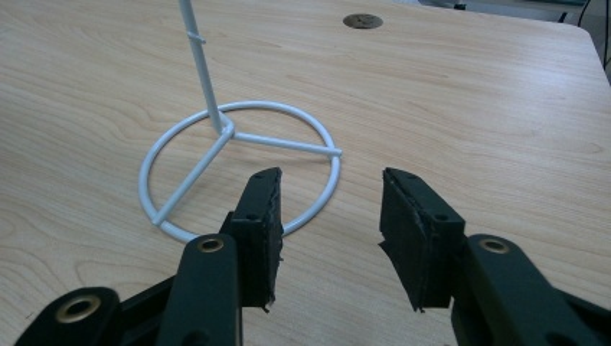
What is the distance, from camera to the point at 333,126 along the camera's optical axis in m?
0.246

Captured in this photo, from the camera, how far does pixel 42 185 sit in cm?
20.9

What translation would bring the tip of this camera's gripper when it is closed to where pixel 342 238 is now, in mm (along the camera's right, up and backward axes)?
(12, -31, -64)

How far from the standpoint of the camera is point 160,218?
0.594ft

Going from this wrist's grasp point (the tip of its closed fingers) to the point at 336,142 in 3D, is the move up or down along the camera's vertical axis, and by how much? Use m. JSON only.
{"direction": "up", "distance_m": 0.029}

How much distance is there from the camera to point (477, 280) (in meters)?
0.061

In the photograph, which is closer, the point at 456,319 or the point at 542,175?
the point at 456,319

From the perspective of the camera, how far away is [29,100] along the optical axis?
0.919 feet

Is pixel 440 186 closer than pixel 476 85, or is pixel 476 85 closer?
pixel 440 186

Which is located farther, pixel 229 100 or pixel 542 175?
pixel 229 100

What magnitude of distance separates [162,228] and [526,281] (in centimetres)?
17.5

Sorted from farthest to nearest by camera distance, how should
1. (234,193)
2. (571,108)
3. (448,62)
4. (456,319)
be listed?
(448,62), (571,108), (234,193), (456,319)

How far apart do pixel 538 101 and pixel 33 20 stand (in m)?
0.590

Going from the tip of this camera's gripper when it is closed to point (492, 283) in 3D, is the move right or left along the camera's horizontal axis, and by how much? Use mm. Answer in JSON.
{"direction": "right", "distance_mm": 25}

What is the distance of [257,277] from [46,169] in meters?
0.224

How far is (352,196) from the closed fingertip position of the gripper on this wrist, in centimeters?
8.8

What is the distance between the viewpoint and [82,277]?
164 millimetres

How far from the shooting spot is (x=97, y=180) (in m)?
0.211

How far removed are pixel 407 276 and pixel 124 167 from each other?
20.7 centimetres

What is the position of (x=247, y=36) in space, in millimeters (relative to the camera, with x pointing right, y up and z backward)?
(-67, 158, -363)

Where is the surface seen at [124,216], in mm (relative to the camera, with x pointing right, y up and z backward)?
(-110, -27, -190)

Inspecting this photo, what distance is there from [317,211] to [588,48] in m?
0.360

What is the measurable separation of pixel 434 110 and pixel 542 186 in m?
0.096

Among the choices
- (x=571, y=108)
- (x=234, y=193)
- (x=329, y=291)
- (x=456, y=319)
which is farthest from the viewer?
(x=571, y=108)

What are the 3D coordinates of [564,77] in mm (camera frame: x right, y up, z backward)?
(242, 89, -290)

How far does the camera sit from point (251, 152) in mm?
227

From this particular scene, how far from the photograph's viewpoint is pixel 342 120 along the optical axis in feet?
0.824
